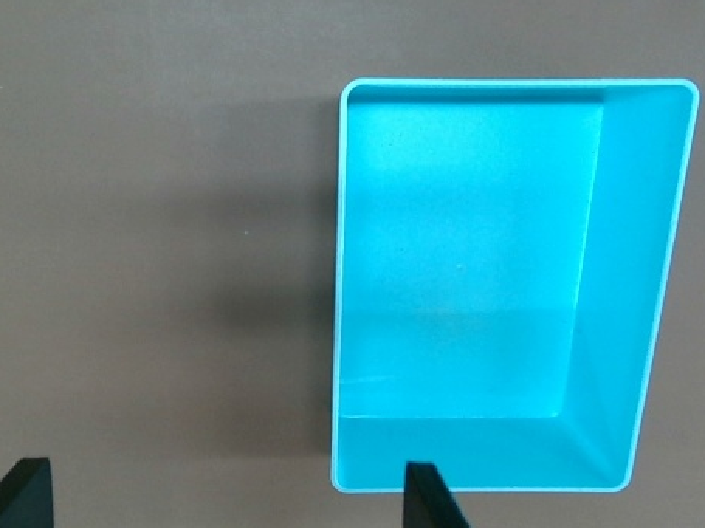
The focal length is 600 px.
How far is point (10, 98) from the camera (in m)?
0.499
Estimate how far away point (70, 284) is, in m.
0.542
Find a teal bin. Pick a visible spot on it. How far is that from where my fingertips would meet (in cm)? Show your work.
Where the fingertips would meet: at (233, 477), depth ≈ 16.4 cm
Teal bin: at (508, 209), depth ≈ 52.1 cm
Ahead = object depth - fingertip depth = 52.1 - 16.4 = 35.7 cm
Right of the fingertips ≈ 21.6 cm
Down from the fingertips ≈ -10.3 cm
Distance = √(ahead² + right² + down²) = √(35.7² + 21.6² + (-10.3)²) = 43.0 cm
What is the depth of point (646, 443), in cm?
58.3
